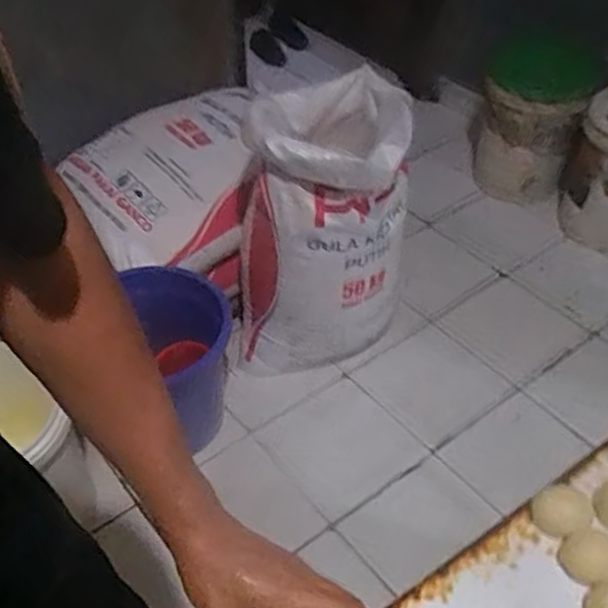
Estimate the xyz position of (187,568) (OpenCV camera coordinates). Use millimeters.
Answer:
(-79, 180, 438)

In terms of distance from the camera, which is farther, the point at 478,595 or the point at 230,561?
the point at 478,595

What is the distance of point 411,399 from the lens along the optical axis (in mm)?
1670

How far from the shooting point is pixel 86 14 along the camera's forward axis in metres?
1.726

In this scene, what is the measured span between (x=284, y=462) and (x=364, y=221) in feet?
2.054

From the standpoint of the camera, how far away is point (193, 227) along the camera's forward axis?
162.9 centimetres

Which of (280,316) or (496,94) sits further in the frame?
(496,94)

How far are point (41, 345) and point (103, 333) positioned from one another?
38mm

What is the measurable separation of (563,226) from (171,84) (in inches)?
47.87

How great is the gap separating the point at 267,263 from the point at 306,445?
1.597ft

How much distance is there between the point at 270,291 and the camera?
1479mm

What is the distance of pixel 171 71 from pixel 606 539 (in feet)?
5.333

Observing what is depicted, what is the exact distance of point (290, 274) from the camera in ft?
4.732

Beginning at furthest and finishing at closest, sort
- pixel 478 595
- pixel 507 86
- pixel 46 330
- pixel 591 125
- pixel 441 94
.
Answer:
pixel 441 94, pixel 507 86, pixel 591 125, pixel 478 595, pixel 46 330

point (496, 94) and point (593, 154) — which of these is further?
point (496, 94)

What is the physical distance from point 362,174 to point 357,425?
640 millimetres

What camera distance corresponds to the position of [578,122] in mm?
1948

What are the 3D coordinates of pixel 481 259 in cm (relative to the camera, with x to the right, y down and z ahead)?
(53.8, -13.1, 208.5)

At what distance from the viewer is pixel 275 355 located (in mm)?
1665

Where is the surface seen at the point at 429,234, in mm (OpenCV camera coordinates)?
(402, -217, 2207)

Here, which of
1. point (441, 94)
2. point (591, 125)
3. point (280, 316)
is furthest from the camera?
point (441, 94)

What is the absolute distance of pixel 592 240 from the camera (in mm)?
2032

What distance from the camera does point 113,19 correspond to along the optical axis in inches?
67.73
